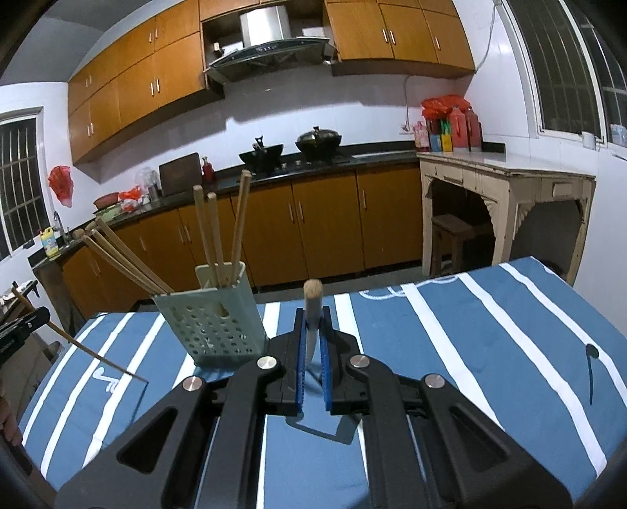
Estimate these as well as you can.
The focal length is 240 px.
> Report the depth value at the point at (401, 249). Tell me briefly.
About 1.552 metres.
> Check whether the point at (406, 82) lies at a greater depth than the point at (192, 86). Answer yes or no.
Yes.
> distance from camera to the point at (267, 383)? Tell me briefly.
Approximately 0.073 metres.
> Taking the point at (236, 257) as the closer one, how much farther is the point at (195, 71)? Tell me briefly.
0.915 metres.
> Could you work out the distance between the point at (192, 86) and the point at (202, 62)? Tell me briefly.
Close to 0.198 metres.
